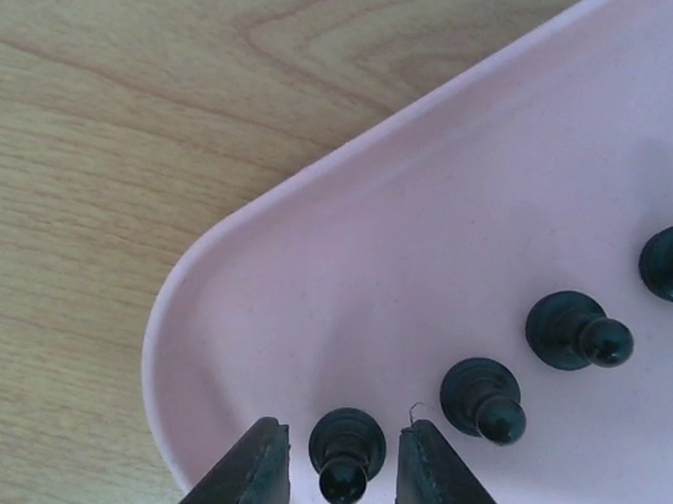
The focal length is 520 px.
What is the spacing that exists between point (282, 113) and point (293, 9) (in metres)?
0.023

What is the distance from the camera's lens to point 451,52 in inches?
4.36

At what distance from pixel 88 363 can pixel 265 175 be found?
5.7 cm

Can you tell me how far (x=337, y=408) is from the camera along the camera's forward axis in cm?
10.8

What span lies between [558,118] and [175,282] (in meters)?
0.083

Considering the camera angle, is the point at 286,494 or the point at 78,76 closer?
the point at 286,494

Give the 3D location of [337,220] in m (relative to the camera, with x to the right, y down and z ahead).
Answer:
(0.000, -0.006, 0.106)

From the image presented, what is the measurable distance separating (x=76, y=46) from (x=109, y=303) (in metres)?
0.058

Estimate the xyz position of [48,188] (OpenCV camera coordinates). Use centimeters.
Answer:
(-6.4, -1.4, 11.6)

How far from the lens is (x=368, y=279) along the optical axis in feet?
0.354

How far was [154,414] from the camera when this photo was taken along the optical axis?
3.89 inches

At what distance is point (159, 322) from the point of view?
10.0 centimetres

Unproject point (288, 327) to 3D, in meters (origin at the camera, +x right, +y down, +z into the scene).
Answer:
(-0.010, 0.016, 0.108)

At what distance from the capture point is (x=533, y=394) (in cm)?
10.6

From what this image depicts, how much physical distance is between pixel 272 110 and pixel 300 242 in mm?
30

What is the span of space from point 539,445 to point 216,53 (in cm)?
10.8

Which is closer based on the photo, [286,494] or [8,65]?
[286,494]

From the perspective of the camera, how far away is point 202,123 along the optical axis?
0.374 ft

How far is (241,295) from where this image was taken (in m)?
0.108

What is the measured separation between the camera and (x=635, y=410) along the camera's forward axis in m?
0.104
